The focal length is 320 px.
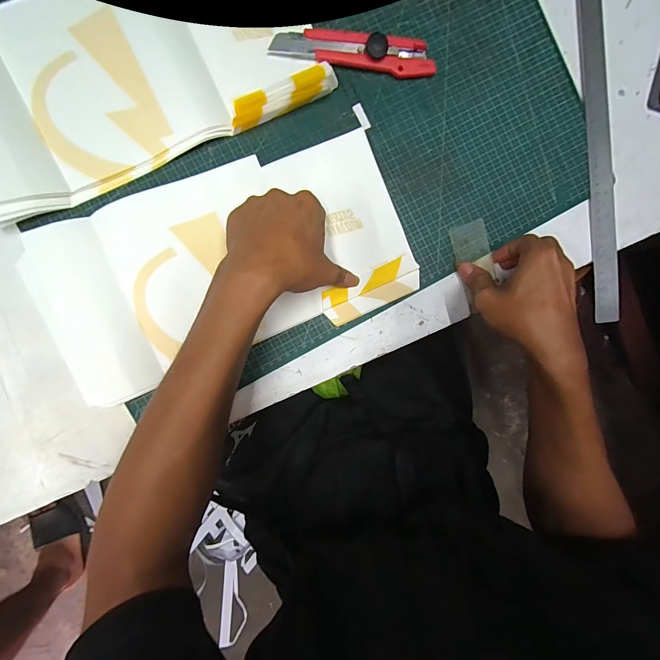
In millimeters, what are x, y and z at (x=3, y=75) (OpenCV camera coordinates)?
(-303, -236, 295)

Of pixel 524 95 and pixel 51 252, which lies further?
pixel 524 95

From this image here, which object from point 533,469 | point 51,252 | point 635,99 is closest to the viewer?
point 51,252

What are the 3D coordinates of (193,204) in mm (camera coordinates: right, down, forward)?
(-136, -126, 318)

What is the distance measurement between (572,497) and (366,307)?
0.261 metres

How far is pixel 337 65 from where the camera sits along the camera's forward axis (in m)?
0.328

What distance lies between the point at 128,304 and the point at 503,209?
41.2 centimetres

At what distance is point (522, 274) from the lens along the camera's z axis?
0.286 meters

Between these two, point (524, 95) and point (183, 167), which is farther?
point (524, 95)

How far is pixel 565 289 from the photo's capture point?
0.906 ft

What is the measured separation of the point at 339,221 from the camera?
0.335 meters

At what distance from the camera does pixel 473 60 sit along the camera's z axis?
351 millimetres

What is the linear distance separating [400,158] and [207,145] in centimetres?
20.2

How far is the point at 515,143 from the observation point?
0.358 meters

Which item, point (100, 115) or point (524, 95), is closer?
point (100, 115)

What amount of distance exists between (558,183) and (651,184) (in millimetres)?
122

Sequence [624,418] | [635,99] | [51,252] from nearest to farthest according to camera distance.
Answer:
[51,252]
[635,99]
[624,418]

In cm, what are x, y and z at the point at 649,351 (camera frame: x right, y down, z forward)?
(84.6, 5.7, 84.0)

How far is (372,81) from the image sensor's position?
13.30 inches

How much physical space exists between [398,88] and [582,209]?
0.255 m

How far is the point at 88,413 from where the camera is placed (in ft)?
1.050

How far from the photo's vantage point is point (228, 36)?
317 millimetres
